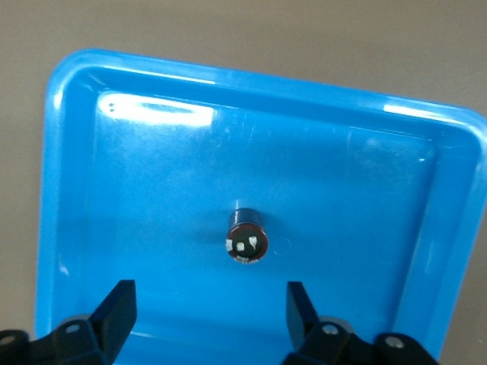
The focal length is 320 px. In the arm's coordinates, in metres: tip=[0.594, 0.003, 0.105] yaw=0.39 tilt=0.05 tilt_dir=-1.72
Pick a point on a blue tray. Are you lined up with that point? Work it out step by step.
Blue tray: pixel (365, 183)
Spot straight below the gripper: (221, 239)
Error right in the image ~ 0.122 m
Error up in the image ~ 0.048 m
Image right, in the arm's axes = (cos(yaw), sin(yaw)) = (cos(0.39), sin(0.39)) = (0.925, 0.380)
Image up, in the arm's axes = (-sin(yaw), cos(yaw)) = (-0.380, 0.925)
Move = error right * image right + error up * image up = 0.122 * (0.925, 0.380) + 0.048 * (-0.380, 0.925) = (0.095, 0.091) m
New position = tip + move = (0.594, 0.003) + (0.095, 0.091) = (0.689, 0.094) m
Distance to move = sqrt(0.095**2 + 0.091**2) = 0.132 m
Lined up (within 0.02 m)? 0.132 >= 0.02, so no
